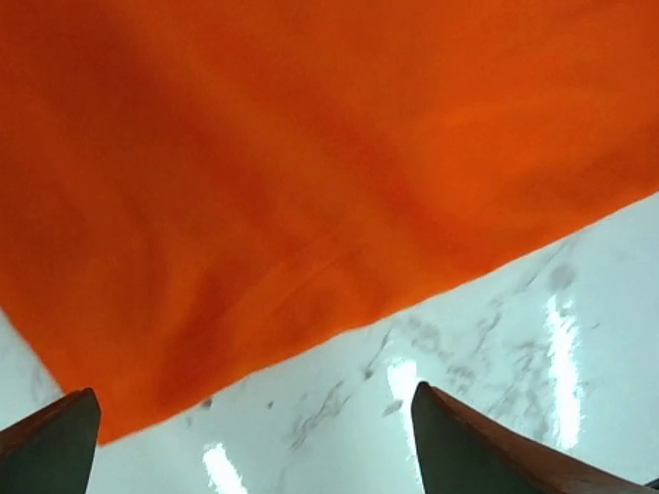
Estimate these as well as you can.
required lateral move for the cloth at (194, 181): left
